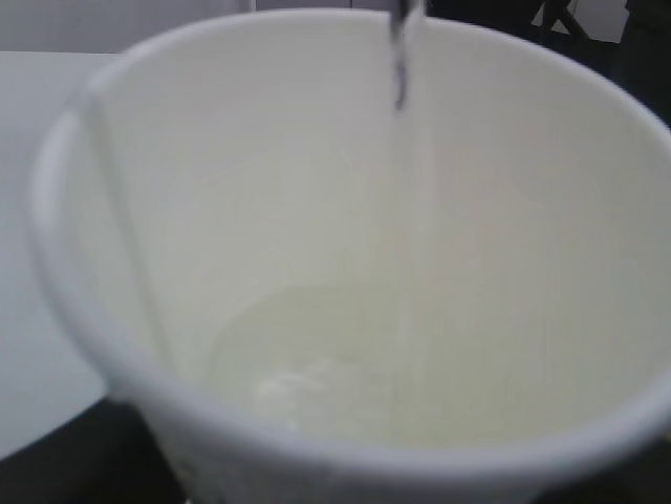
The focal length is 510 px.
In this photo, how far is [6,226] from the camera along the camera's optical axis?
12.63 inches

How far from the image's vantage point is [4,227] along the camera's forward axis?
0.32 m

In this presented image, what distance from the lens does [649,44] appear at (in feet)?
1.11

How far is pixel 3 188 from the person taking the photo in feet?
1.16

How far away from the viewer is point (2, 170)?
37.2 cm

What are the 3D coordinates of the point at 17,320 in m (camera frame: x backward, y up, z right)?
(-0.261, -0.043, -0.159)

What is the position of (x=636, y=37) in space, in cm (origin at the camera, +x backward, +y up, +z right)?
(-34.0, 12.9, 19.7)

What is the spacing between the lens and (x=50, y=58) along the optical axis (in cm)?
55.4

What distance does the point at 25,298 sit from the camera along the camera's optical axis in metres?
0.27

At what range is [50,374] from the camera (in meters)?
0.24

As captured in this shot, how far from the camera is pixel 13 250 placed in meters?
0.30
